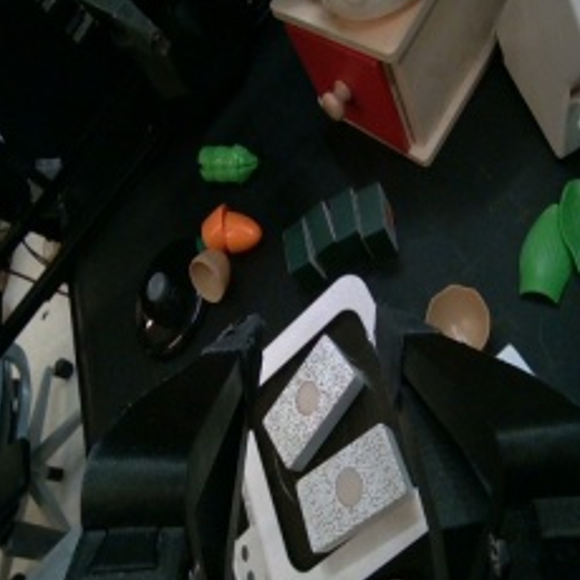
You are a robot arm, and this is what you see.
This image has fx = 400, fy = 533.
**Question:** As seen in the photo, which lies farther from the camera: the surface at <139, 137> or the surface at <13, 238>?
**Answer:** The surface at <13, 238>.

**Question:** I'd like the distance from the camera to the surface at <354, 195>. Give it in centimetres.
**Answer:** 34.3 centimeters.

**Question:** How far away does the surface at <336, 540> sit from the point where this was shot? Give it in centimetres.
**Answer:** 25.7 centimeters.

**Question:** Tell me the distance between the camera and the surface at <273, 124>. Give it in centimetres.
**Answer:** 47.6 centimeters.

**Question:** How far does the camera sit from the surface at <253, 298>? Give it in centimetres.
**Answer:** 41.5 centimeters.

